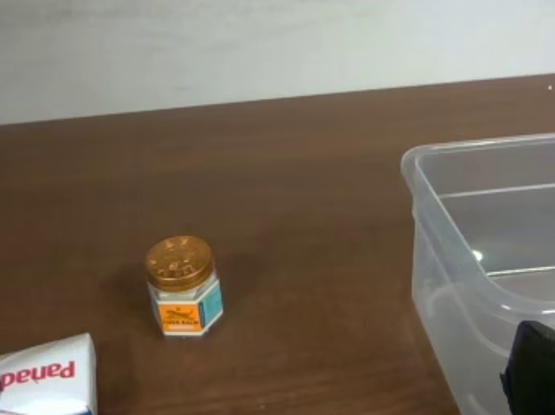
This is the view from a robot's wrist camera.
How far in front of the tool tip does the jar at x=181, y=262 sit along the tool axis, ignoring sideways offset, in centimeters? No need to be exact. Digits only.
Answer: 17
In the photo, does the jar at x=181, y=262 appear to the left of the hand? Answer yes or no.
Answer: Yes.
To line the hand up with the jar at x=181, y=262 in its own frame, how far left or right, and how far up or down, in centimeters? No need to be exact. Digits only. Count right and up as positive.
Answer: -4, -11
